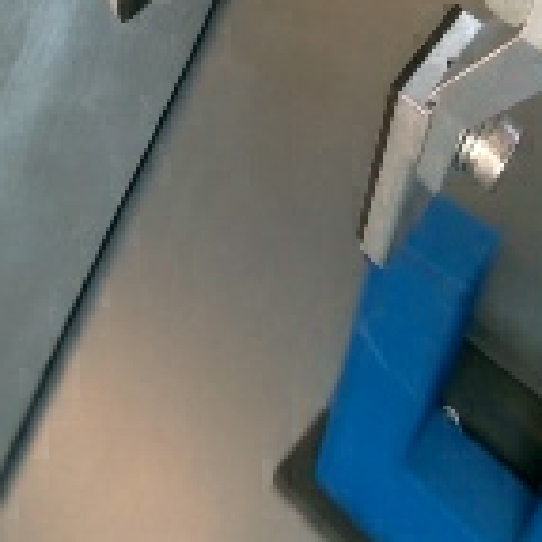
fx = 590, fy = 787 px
What distance is pixel column 153, row 66 from the camera at? Answer: 326mm
Which lies at a shorter distance from the camera: pixel column 384, row 475 or pixel column 115, row 335? Answer: pixel column 384, row 475
Depth ordering question: pixel column 20, row 468 in front of pixel column 449, row 305 relative to the camera? Answer: no
How far do you reckon pixel column 115, row 335 is from pixel column 384, row 475? Answer: 171mm
